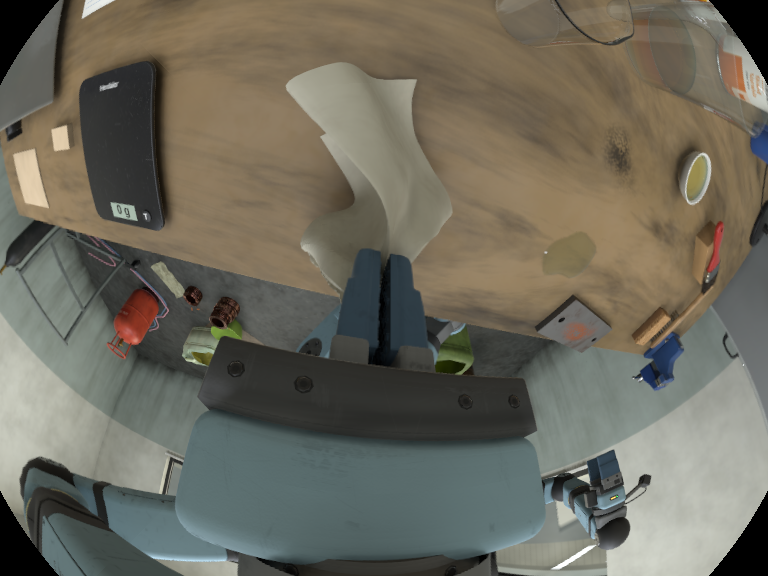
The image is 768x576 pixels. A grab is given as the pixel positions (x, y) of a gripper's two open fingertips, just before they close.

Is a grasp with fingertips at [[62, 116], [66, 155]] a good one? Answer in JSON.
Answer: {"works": true}

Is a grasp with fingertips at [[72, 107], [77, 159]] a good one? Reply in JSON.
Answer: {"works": false, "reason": "slips"}

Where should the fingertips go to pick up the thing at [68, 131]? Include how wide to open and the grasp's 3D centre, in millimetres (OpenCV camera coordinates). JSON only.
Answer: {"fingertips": [[62, 118], [66, 153]], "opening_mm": 61, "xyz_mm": [-498, -236, 122]}

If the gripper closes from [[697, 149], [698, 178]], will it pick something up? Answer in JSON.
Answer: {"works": false, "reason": "too_narrow"}

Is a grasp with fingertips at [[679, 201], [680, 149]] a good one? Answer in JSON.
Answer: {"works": true}

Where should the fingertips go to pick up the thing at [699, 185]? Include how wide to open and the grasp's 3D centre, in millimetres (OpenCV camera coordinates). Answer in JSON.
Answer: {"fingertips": [[672, 175], [700, 149]], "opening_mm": 90, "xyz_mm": [432, -179, 153]}

